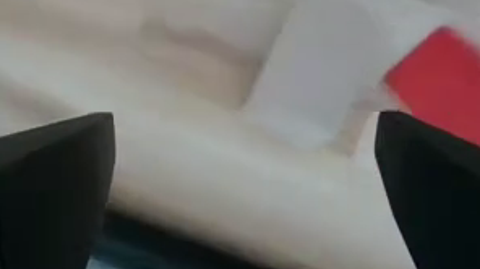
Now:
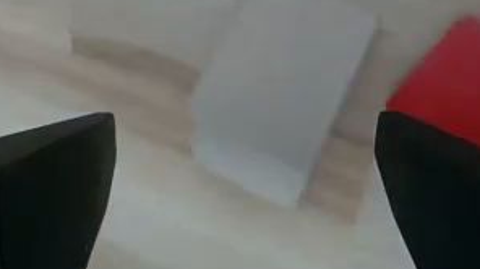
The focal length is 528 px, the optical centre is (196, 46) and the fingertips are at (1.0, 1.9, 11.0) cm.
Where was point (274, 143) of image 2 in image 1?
[308, 109]
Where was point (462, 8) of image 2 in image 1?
[440, 22]
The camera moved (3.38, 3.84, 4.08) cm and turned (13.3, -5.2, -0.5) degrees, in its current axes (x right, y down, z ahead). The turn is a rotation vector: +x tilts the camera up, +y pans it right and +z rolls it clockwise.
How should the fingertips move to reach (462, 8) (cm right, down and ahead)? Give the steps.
Same point in image 1: (440, 22)
Lens distortion: small
Corrected for the turn = (440, 22) rotated by (-13.3, 5.2, 0.5) degrees = (506, 150)
Disparity in y = 150 - 8 = 142 px
Pixels from centre = 150 - 46 = 104 px
Depth = (focal length · move down - pixels from centre · move ahead) / disparity = (528 · 3.84 - 104 · 4.08) / 142 = (2027.52 - 424.32) / 142 = 1603.2 / 142 = 11.3 cm
Right of the camera = (x - centre x) · depth / focal length = (462 - 196) · 11.3 / 528 = 5.7 cm
Down from the camera = (y - centre y) · depth / focal length = (8 - 46) · 11.3 / 528 = -0.8 cm
From the fingertips = (right, down, depth) - fingertips = (5.7, -0.8, 11.3) - (1.0, 1.9, 11.0) = (4.7, -2.7, 0.3) cm
Is that point where the fingertips would close? no
